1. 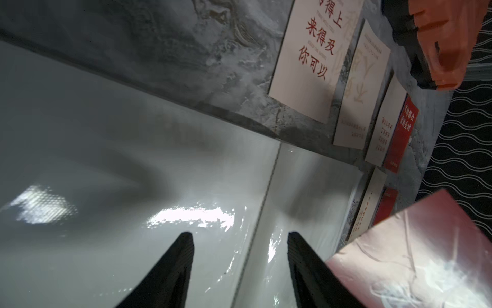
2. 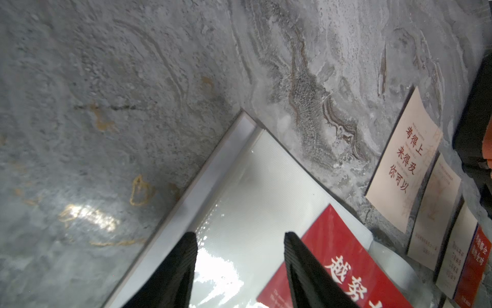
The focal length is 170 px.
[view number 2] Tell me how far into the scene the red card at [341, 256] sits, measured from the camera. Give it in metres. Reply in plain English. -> From where the picture was taken, the red card at [341, 256] is about 0.158 m away.
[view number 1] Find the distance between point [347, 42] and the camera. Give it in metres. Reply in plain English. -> Along the camera's viewing axis, point [347, 42] is 0.195 m out.
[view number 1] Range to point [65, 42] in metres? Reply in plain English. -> Along the camera's viewing axis, point [65, 42] is 0.076 m out.
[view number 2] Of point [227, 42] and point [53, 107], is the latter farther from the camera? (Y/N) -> N
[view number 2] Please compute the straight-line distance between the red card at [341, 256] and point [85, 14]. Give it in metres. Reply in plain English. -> A straight line from the red card at [341, 256] to point [85, 14] would be 0.236 m long.
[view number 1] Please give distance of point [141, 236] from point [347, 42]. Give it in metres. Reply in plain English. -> From point [141, 236] to point [347, 42] it is 0.262 m.
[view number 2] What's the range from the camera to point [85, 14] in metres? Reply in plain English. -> Measured from the camera, point [85, 14] is 0.082 m away.
